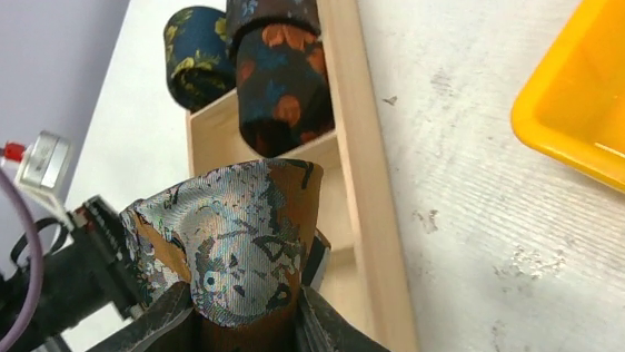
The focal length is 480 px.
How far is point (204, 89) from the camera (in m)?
0.394
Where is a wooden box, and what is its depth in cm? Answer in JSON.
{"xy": [365, 290], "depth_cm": 29.6}
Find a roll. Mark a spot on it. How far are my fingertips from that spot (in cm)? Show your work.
Where the fingertips would meet: at (242, 292), depth ≈ 14.9 cm
Roll: at (201, 71), depth ≈ 38.0 cm
Forward = object depth − fingertip depth = 38.0 − 14.9 = 23.1 cm
Right of the fingertips ≈ -3.7 cm
Down from the fingertips ≈ -14.5 cm
Straight-line distance = √(forward² + right² + down²) = √(23.1² + (-3.7)² + (-14.5)²) = 27.5 cm
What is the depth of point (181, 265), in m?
0.130
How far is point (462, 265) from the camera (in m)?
0.310
